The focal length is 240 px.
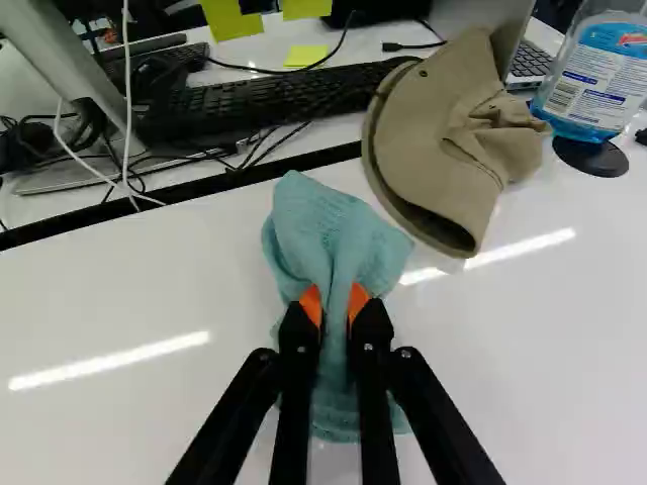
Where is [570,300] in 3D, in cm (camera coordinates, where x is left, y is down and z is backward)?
(-20.5, 4.3, -20.4)

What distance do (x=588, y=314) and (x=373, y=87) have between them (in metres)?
0.357

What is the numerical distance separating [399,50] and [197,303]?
1.841 ft

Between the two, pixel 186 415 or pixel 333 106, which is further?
pixel 333 106

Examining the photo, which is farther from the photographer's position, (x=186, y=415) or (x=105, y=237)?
(x=105, y=237)

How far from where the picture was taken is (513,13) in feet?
0.958

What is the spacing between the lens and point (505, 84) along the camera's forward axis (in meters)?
0.346

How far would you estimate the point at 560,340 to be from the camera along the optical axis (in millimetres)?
188

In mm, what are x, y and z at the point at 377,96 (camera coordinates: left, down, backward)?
(-62, -214, -332)

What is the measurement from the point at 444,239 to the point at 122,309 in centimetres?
31.4

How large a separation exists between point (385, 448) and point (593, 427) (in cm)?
18.4

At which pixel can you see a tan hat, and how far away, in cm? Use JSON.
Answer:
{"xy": [436, 140], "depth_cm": 28.9}

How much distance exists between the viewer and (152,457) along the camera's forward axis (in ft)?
0.531

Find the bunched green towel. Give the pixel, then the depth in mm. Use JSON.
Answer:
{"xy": [328, 227], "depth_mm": 162}

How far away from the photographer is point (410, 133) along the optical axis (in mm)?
303

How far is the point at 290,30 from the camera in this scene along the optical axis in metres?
0.545

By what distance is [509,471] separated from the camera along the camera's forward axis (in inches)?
5.87

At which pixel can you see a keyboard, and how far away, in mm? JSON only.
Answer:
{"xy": [274, 96], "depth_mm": 338}

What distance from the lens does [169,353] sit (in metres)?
0.199

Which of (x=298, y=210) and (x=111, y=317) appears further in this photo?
(x=111, y=317)
